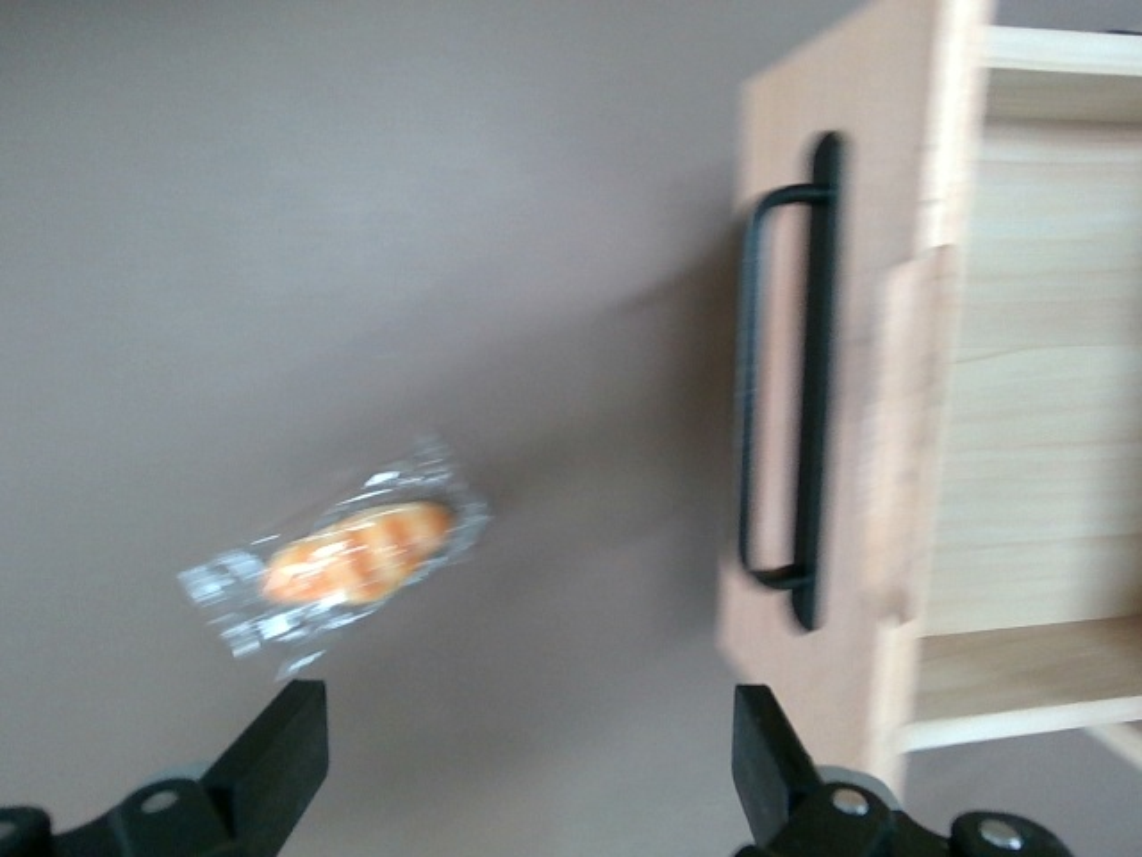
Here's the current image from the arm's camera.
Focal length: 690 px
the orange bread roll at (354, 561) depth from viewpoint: 18.2 in.
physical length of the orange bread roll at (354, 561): 5.3 in.
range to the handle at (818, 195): 10.8 in.
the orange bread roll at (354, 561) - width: 2.3 in.
